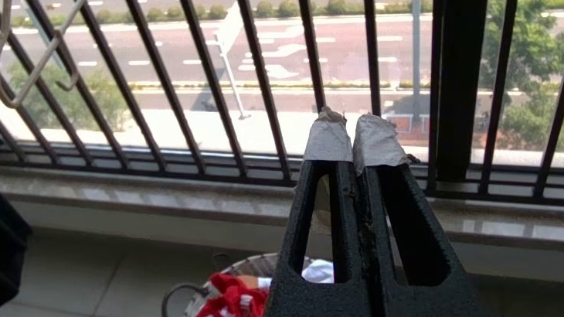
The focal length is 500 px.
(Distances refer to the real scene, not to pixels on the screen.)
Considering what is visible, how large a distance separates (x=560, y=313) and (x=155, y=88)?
3.909 feet

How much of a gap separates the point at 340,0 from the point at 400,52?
17.4cm

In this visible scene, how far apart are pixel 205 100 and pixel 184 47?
162 millimetres

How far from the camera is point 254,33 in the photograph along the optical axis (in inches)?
41.46

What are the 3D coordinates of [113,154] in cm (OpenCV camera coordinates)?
(-50.4, -1.4, 154.1)

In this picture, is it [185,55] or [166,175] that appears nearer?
[185,55]

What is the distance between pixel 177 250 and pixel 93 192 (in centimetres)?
31.7

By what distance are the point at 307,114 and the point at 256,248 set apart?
1.617ft

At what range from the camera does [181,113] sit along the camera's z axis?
129.0 cm

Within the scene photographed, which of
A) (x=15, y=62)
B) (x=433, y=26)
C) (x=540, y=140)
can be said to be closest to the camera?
(x=433, y=26)

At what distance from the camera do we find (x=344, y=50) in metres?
1.049

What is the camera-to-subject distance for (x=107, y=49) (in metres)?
1.197

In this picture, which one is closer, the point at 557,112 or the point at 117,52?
the point at 557,112

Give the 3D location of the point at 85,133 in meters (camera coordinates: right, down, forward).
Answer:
(-0.577, -0.075, 1.507)

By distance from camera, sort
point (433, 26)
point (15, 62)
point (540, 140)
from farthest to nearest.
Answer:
point (15, 62)
point (540, 140)
point (433, 26)

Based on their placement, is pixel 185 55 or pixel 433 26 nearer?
pixel 433 26

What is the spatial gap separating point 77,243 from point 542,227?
57.20 inches

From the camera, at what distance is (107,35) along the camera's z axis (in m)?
1.177

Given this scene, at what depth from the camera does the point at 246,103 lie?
1.240 meters

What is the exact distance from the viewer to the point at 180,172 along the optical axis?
1.447 m

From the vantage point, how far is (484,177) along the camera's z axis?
118.0cm

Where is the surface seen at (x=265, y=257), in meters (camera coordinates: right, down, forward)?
(-0.037, 0.232, 1.195)

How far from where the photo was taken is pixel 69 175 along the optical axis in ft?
5.258
